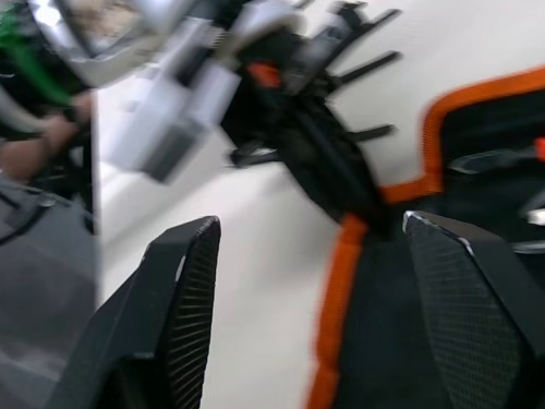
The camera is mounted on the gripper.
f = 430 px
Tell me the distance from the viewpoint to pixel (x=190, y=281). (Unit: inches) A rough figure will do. 3 inches
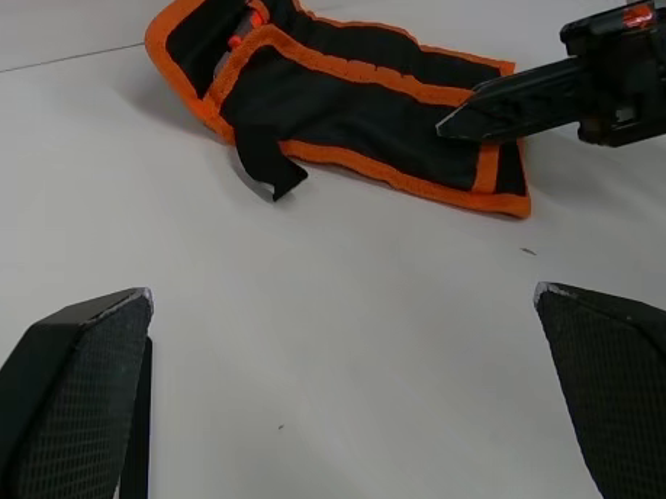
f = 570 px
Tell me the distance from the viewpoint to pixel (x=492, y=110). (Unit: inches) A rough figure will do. 11 inches
